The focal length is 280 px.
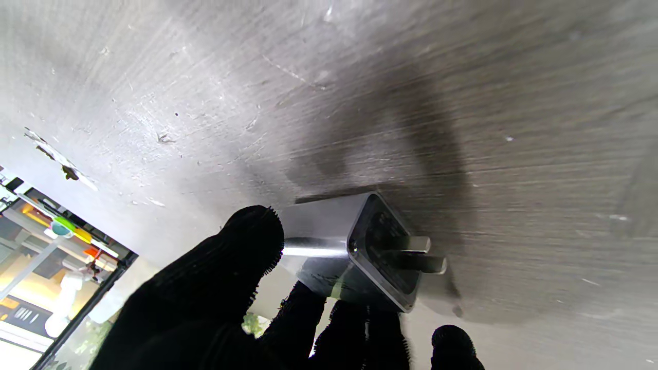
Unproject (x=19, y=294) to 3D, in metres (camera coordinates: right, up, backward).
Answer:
(-2.208, -0.711, -2.006)

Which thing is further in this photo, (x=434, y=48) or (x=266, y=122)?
(x=266, y=122)

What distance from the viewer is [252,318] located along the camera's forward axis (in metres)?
0.606

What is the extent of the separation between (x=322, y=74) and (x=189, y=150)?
0.098 m

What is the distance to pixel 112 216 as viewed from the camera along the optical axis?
0.444 meters

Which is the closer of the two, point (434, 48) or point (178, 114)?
point (434, 48)

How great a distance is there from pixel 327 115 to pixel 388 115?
0.019 meters

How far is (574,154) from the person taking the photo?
6.2 centimetres

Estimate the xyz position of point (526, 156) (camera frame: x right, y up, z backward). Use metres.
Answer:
(0.049, 0.010, -0.067)

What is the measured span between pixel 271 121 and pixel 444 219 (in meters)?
0.070

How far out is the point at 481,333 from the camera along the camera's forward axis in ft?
0.540

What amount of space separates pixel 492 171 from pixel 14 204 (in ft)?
9.233

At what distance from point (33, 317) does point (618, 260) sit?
331.7 cm

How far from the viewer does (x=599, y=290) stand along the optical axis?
0.304ft

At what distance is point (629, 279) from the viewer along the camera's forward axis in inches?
3.25

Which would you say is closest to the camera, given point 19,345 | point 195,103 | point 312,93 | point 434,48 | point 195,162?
point 434,48

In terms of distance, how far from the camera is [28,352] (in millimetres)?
2266

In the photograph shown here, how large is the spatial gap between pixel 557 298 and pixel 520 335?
0.178 feet

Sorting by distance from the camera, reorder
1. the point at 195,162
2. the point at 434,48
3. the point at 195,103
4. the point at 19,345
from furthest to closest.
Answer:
1. the point at 19,345
2. the point at 195,162
3. the point at 195,103
4. the point at 434,48

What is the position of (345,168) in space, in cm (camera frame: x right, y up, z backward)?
(0.9, 1.0, -10.1)

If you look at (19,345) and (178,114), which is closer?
(178,114)

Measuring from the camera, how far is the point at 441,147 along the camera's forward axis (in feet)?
0.250

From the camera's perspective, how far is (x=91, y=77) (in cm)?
13.0
